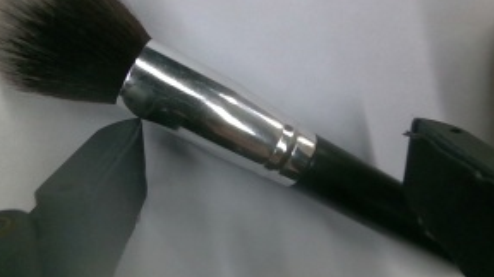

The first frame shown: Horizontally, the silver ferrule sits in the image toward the left.
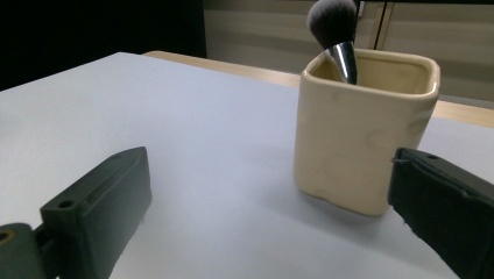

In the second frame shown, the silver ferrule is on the right.
